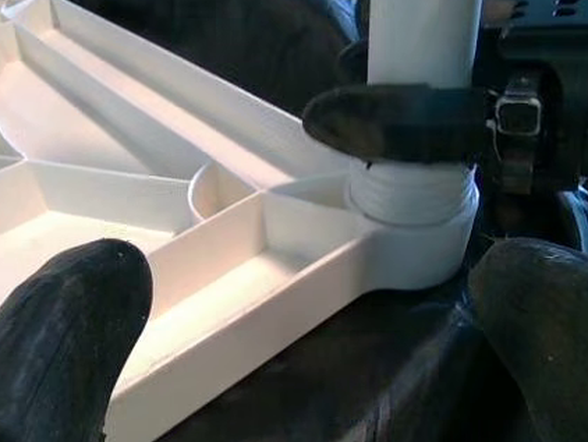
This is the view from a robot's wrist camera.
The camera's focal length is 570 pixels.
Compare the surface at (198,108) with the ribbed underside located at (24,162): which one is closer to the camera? That's the ribbed underside located at (24,162).
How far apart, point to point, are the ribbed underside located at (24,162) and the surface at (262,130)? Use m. Roughly 0.122 metres in a straight line.
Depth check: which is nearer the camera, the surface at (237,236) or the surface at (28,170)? The surface at (237,236) sits closer.
